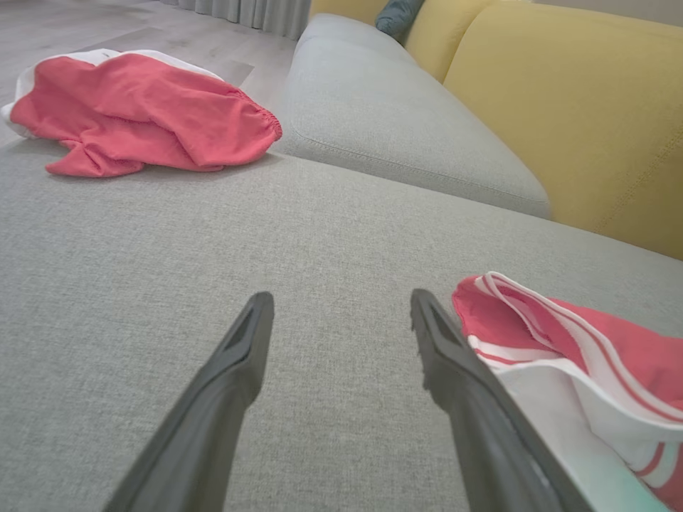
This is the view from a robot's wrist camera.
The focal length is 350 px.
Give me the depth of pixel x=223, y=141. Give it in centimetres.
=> 33.3
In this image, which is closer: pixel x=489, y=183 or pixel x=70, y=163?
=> pixel x=70, y=163
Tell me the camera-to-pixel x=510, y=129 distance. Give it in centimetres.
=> 94.1
